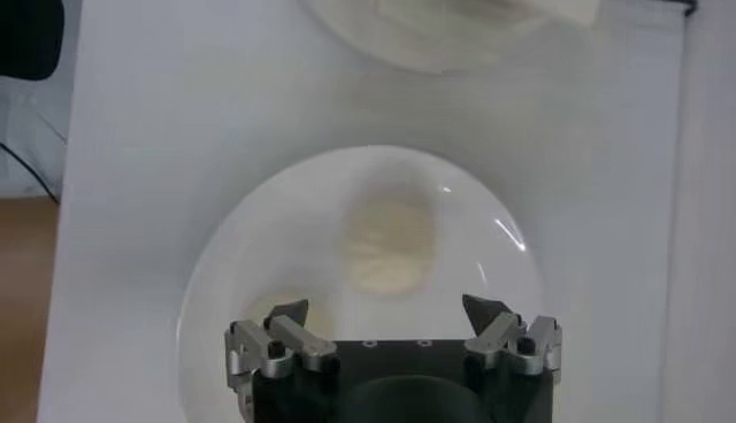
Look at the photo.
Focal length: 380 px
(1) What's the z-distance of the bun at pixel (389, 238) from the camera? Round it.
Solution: 33 centimetres
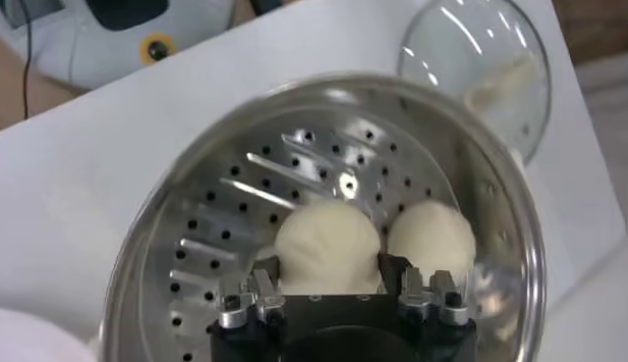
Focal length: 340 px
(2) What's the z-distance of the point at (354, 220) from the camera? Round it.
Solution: 23 centimetres
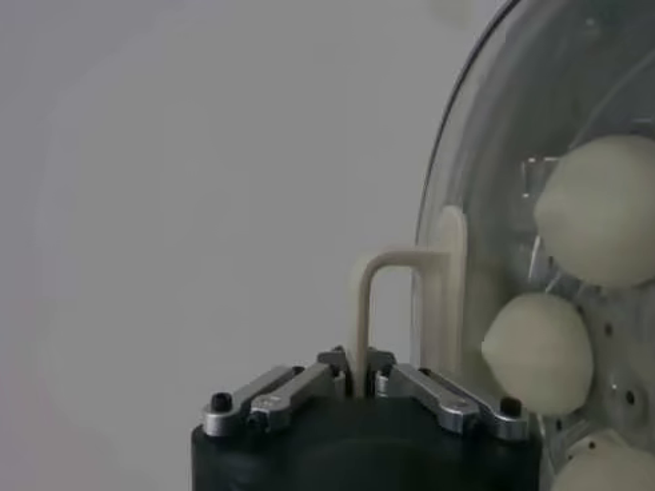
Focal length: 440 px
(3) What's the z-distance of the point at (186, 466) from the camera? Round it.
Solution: 51 centimetres
